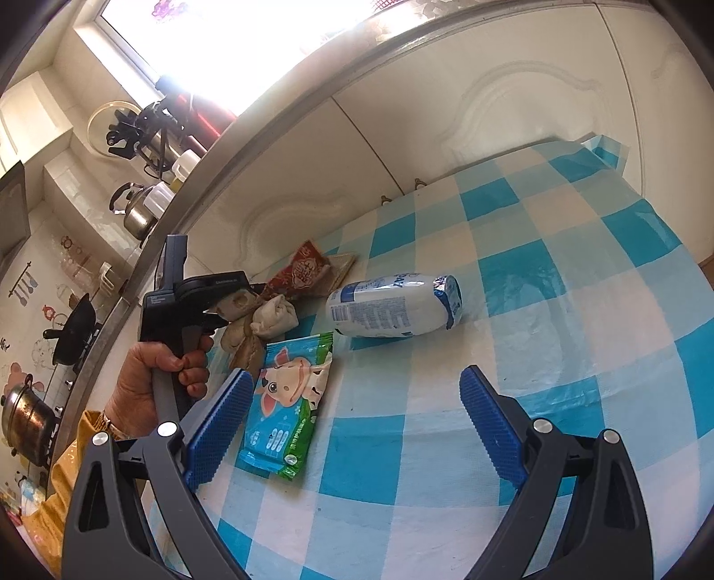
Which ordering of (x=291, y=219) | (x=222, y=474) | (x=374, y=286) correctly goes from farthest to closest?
1. (x=291, y=219)
2. (x=222, y=474)
3. (x=374, y=286)

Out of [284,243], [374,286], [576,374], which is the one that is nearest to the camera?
[576,374]

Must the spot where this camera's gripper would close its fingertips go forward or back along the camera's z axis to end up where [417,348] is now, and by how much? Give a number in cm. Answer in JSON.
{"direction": "forward", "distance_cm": 5.1}

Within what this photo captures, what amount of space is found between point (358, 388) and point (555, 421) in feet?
0.430

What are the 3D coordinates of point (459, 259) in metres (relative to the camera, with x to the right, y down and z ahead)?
(0.081, -0.029, 0.211)

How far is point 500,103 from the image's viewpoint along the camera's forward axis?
0.765ft

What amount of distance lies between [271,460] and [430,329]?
14.7 centimetres

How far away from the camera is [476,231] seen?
21.8 cm

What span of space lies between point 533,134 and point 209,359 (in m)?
0.569

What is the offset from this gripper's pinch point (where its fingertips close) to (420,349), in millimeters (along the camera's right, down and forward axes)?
(40, -1, 49)

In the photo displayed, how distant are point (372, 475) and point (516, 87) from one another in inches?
15.67

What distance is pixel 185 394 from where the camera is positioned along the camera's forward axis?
20.1cm

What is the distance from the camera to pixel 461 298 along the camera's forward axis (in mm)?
170

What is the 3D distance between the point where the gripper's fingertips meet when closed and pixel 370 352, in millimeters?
75

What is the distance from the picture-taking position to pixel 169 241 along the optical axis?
0.245 metres

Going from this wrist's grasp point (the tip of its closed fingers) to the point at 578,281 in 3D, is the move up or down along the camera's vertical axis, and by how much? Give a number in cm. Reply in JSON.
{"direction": "up", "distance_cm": 4.5}

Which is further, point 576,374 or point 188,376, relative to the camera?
point 188,376

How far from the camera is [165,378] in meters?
0.194

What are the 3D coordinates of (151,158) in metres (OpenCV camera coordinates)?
(-0.689, -0.457, 0.634)

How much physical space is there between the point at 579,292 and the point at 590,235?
5.3cm

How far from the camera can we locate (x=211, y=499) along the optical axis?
0.184 metres

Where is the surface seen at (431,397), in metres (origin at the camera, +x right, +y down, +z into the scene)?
(0.042, 0.060, 0.150)

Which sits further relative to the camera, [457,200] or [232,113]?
[232,113]

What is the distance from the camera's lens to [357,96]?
25.8 centimetres

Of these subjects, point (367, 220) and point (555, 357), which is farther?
point (367, 220)

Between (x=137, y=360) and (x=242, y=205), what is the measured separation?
11.34 inches

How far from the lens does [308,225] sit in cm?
40.8
